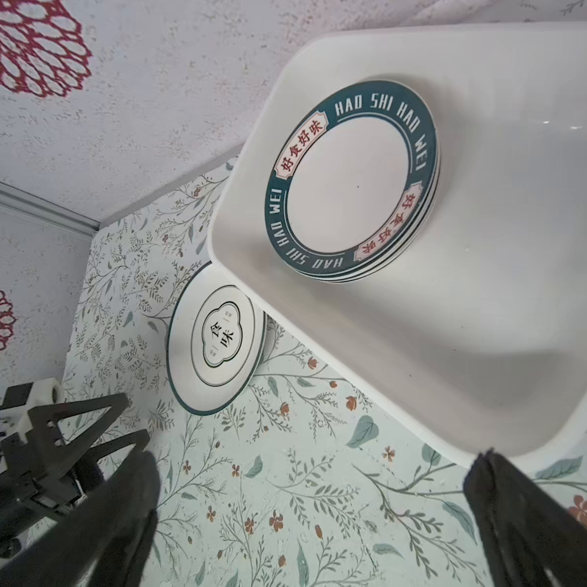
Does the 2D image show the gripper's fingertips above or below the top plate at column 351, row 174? Below.
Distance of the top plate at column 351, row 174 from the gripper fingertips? 26.6 centimetres.
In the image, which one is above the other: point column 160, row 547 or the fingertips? The fingertips.
